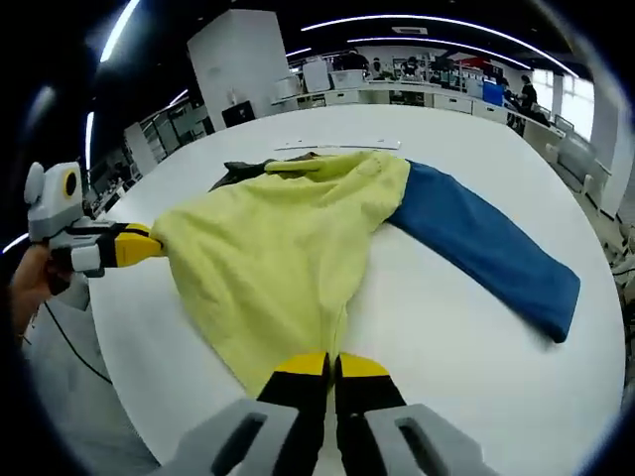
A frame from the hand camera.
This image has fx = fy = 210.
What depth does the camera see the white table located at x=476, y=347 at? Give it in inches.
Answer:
4.5 inches
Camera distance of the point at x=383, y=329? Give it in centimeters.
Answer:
14.3 centimeters
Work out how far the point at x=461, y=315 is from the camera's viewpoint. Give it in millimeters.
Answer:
135 millimeters
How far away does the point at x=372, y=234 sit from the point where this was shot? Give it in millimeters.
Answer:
207 millimeters
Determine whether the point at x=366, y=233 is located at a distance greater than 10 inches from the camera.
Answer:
No
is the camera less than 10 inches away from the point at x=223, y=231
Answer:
Yes
